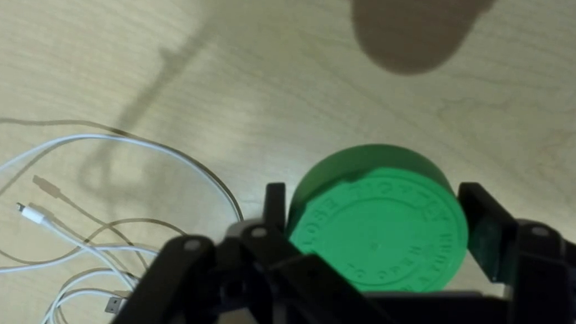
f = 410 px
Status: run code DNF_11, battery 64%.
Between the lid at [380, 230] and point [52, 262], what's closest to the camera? lid at [380, 230]
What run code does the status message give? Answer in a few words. Run code DNF_11
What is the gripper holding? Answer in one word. Lid
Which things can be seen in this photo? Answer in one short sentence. A green lid, a white cable, a black gripper and a light wooden surface are in view.
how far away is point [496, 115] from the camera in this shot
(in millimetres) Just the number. 258
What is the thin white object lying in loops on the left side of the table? It is a white cable.
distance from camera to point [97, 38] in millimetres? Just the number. 278
